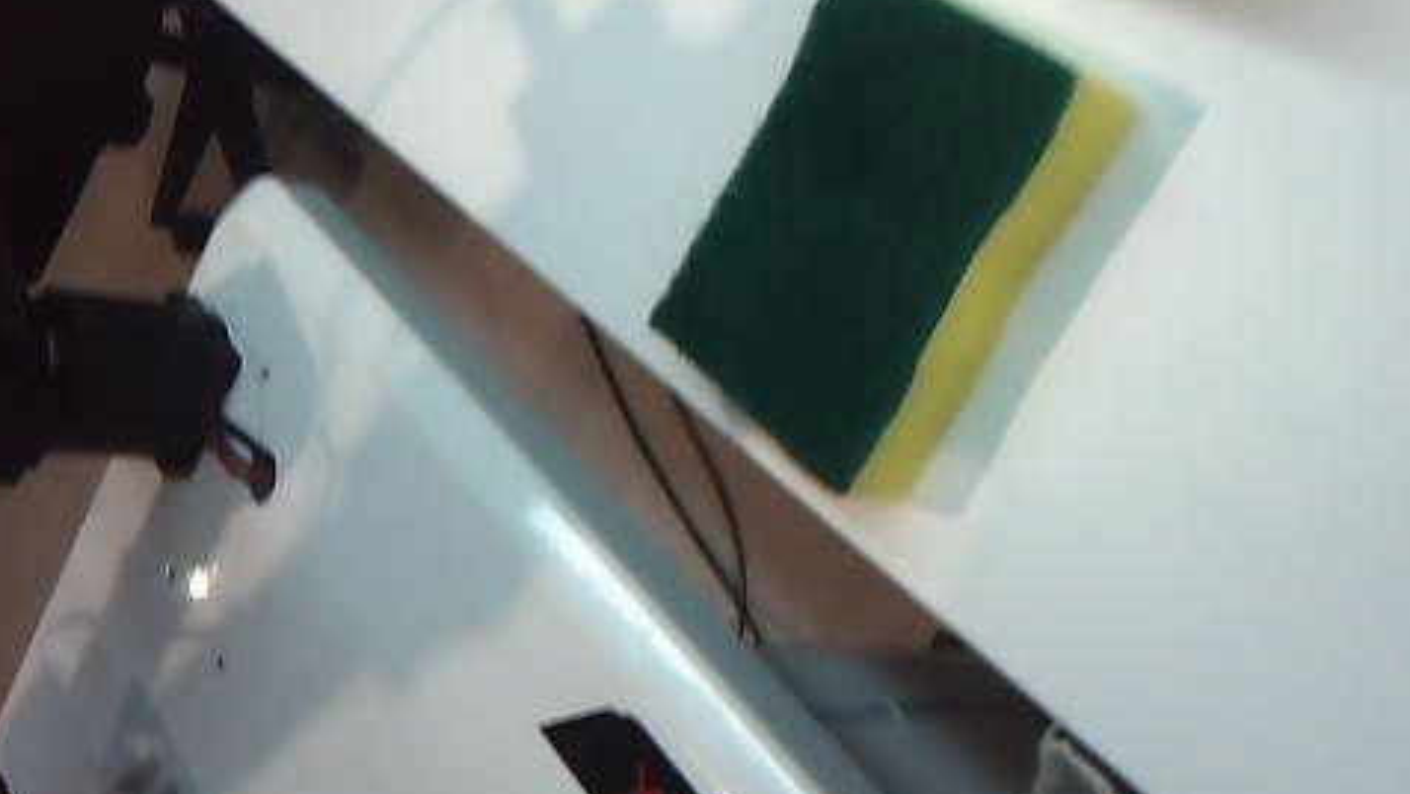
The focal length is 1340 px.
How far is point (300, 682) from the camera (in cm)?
44.9
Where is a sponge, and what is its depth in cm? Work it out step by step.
Position in the image: (922, 155)
Edge pixels: (776, 439), (989, 29)
Size in the image = √((989 - 776)² + (439 - 29)²) = 462 px
Real size ≈ 9.8 cm
Distance from the camera = focal length · real size / size in the image = 1340 · 9.8 / 462 = 28.4 cm
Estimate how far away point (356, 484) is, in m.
0.447
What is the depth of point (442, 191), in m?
0.442
